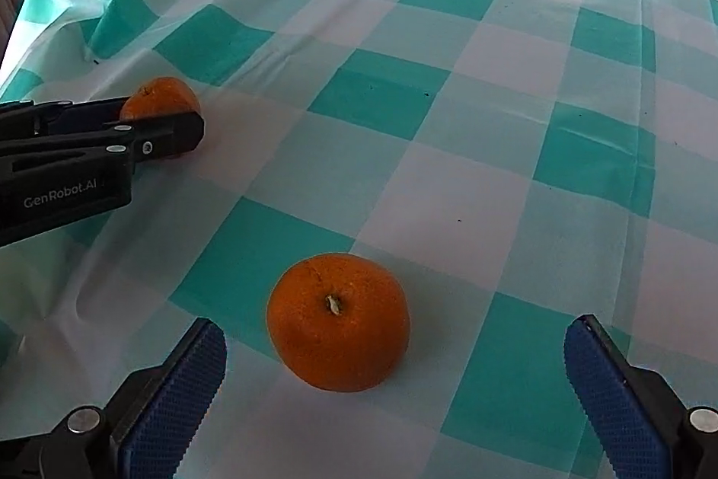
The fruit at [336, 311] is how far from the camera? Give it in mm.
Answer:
127 mm
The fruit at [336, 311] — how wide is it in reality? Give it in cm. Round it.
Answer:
4 cm
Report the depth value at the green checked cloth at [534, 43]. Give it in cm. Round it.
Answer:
26 cm
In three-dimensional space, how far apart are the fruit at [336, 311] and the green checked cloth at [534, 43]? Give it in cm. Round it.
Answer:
21 cm
